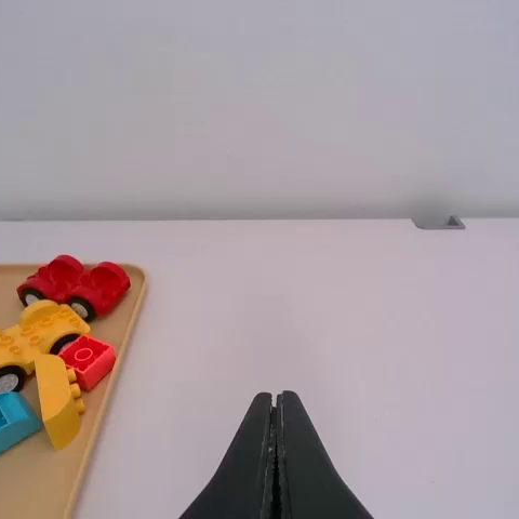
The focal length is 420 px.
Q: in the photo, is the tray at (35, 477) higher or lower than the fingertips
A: Lower.
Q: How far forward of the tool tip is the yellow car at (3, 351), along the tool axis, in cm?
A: 19.4 cm.
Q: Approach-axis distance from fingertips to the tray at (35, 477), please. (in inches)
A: 4.3 in.
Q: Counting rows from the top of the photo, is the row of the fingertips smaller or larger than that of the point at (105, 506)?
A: Smaller.
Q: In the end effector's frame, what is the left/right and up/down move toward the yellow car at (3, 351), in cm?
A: Left 21.0 cm / down 13.4 cm.
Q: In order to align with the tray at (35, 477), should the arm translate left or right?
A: Left.
